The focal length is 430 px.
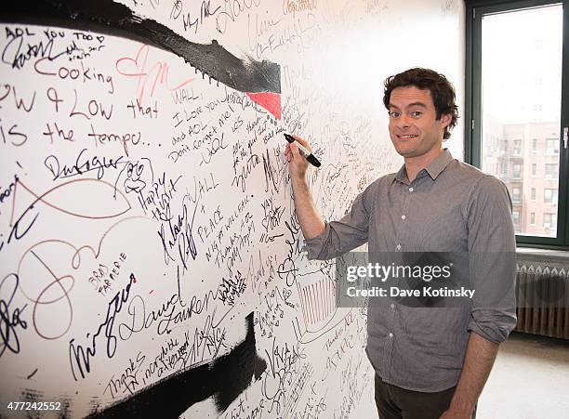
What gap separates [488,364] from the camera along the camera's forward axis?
3.58 ft

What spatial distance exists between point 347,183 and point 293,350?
0.65 metres

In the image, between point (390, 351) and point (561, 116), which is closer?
point (390, 351)

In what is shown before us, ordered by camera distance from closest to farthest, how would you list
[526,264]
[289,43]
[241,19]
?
[241,19] < [289,43] < [526,264]

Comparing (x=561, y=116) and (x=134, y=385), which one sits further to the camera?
(x=561, y=116)

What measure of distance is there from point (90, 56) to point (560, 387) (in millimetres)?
3040

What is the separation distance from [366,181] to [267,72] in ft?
2.66

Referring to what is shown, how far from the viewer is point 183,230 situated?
2.92 ft

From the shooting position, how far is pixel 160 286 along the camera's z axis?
2.76 feet

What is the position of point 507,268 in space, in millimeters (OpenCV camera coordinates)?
(554, 148, 1079)

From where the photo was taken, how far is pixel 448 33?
297cm

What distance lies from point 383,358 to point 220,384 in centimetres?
49

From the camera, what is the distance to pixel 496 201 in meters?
1.10

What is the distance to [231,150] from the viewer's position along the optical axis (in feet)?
3.32

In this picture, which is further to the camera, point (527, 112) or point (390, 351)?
point (527, 112)

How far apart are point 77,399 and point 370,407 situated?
150 cm

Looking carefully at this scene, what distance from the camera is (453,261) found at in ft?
3.91

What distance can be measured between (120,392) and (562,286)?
329 cm

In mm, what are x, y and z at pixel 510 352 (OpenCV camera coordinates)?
(1638, 1036, 3139)

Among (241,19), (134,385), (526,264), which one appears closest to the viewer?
(134,385)

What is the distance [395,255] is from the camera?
4.09 feet

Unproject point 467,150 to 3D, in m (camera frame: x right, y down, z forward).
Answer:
(1.55, -0.50, 3.69)

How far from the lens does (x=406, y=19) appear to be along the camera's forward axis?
2.11m
